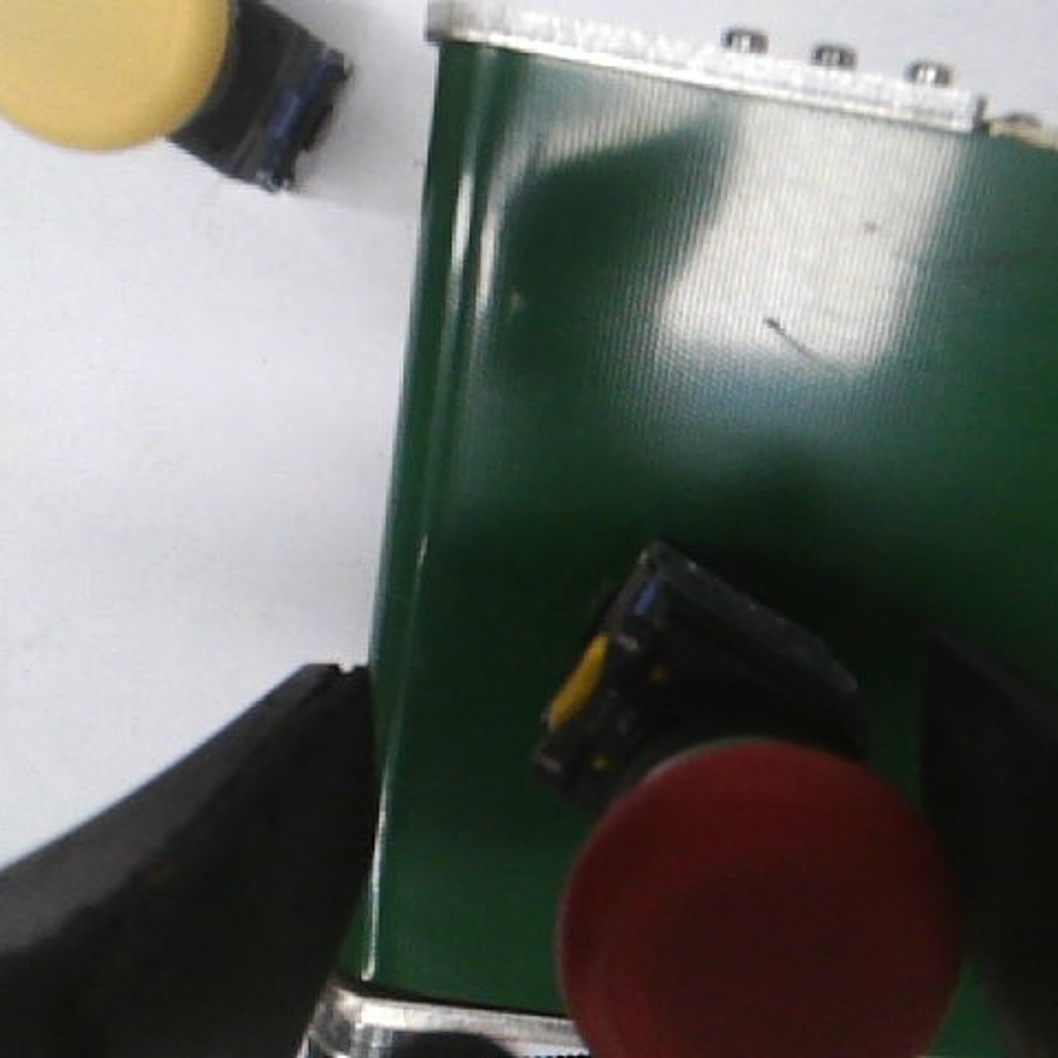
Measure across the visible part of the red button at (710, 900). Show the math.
Physical size ≈ 3.9 cm
Edge pixels: (565, 900), (953, 900)
Size in pixels = 953 − 565 = 388 px
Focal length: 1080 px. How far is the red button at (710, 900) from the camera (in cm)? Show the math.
Distance from the camera = focal length × physical size / size in pixels = 1080 × 3.9 / 388 = 10.9 cm
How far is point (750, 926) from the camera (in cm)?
10.2
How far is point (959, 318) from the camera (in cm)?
16.7
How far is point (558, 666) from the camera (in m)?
0.175
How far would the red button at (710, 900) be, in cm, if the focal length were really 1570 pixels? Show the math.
Distance from the camera = focal length × physical size / size in pixels = 1570 × 3.9 / 388 = 15.8 cm
